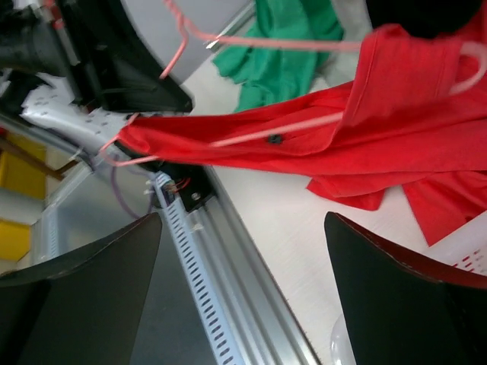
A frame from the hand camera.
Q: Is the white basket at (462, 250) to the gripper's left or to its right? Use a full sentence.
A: Relative to the gripper, the white basket at (462, 250) is on the right.
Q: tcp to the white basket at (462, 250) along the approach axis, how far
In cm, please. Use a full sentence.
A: Only counting the approach direction, the white basket at (462, 250) is forward of the fingertip plane by 2.5cm.
